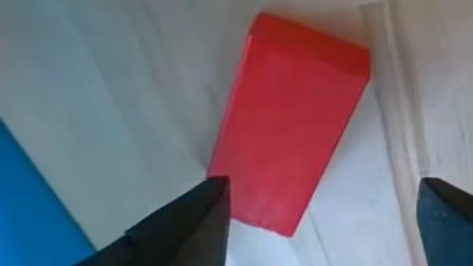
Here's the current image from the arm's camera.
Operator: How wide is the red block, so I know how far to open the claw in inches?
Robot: 1.2
